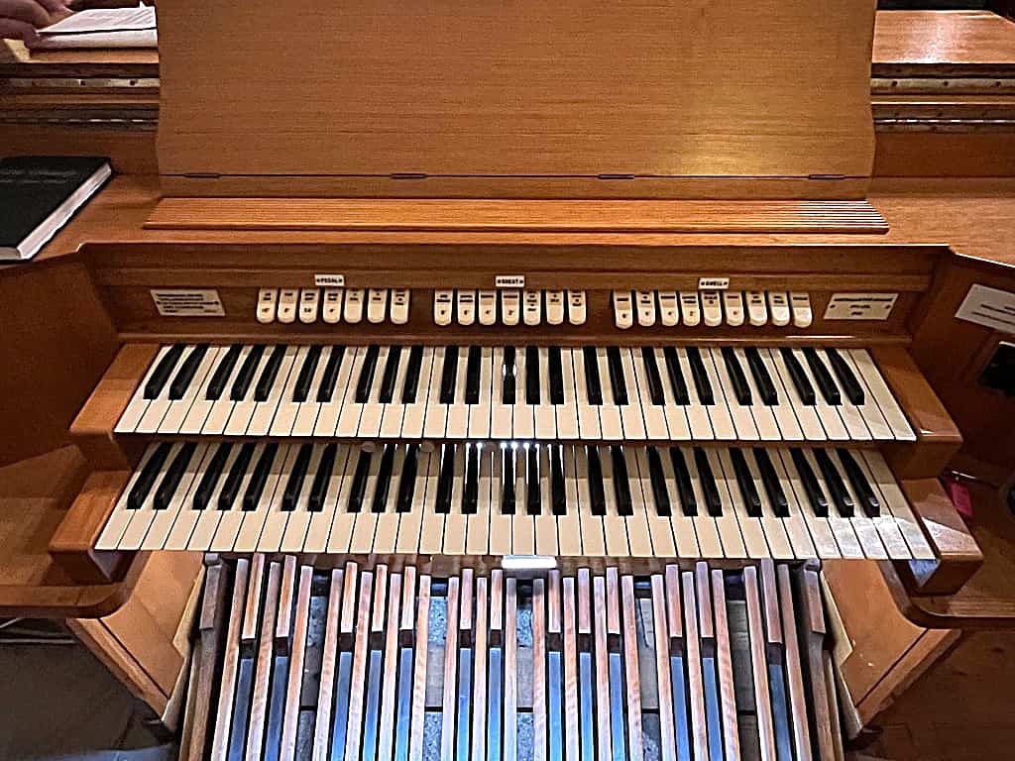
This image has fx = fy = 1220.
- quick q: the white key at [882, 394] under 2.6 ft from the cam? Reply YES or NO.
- NO
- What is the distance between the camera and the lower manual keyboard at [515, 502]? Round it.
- roughly 4 ft
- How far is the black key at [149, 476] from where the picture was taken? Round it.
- roughly 4 ft
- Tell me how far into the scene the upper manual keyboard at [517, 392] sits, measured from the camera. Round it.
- roughly 4 ft
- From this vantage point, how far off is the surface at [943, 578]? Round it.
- roughly 4 ft
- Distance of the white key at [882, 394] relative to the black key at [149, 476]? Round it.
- roughly 3 ft
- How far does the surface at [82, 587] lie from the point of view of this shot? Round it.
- roughly 4 ft
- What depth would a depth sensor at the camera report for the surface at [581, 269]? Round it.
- roughly 4 ft
